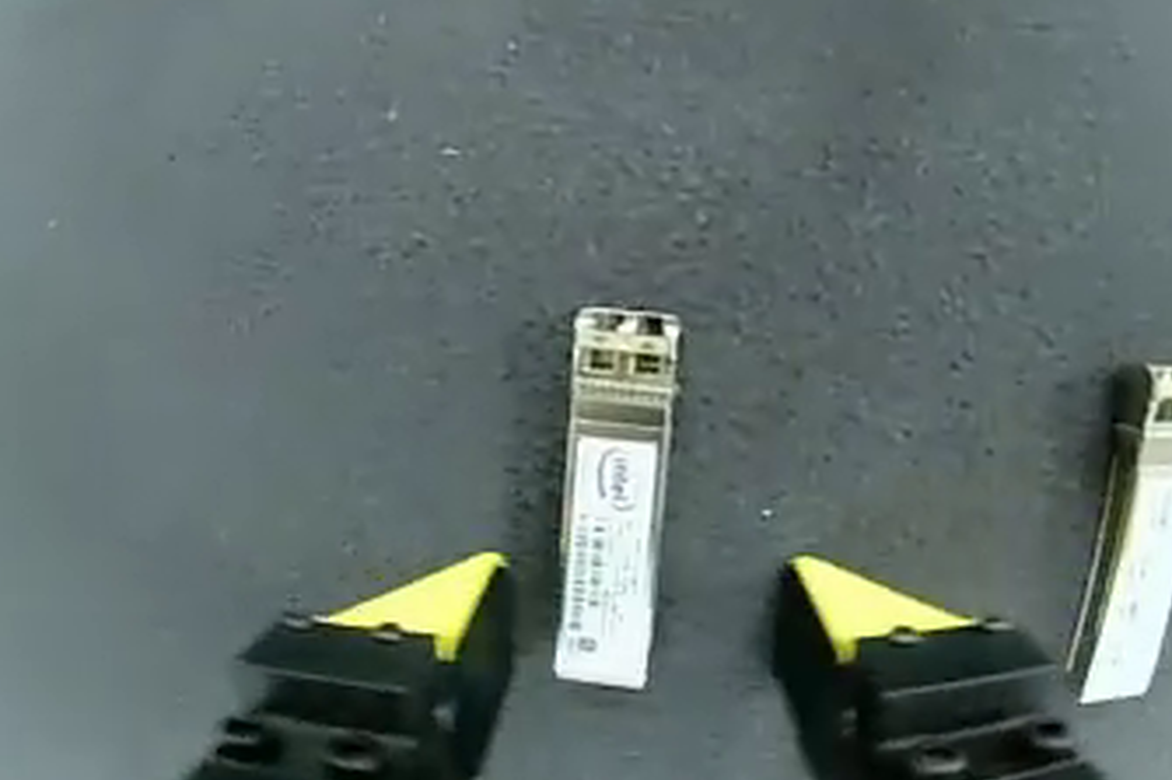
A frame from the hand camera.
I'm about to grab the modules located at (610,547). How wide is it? 1.4 centimeters
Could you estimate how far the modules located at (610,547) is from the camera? 10.1 centimeters
